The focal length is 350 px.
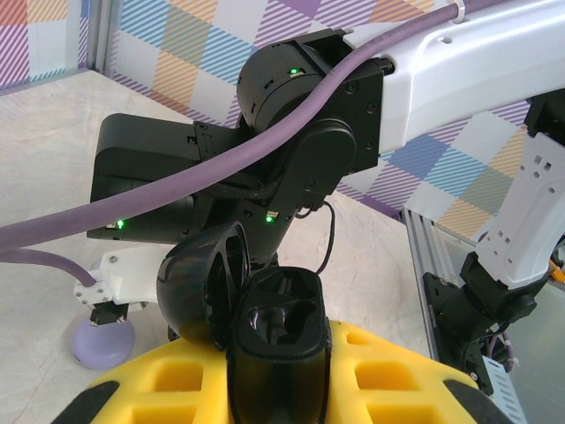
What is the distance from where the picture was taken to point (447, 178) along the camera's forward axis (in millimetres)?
731

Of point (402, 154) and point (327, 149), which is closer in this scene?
point (327, 149)

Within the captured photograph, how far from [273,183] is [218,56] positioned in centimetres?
60.4

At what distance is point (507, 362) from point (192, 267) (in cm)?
60.7

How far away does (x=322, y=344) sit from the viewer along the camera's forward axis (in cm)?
6.7

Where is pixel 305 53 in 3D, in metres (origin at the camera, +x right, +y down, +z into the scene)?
(0.014, -0.083, 0.180)

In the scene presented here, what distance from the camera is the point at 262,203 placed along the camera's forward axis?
198 millimetres

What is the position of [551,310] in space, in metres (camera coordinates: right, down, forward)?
(0.552, 0.196, 0.692)

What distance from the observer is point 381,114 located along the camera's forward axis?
0.576ft

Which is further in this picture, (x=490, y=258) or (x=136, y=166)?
(x=490, y=258)

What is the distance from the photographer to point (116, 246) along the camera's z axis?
38.9cm

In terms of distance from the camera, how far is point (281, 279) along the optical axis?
0.317 ft

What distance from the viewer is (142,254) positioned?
262 millimetres

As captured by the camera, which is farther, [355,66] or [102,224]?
[355,66]

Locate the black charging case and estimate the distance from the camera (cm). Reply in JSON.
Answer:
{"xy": [305, 353], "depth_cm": 6.4}

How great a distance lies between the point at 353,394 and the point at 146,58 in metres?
0.808

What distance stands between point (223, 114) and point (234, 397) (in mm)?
739

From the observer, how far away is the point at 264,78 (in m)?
0.180
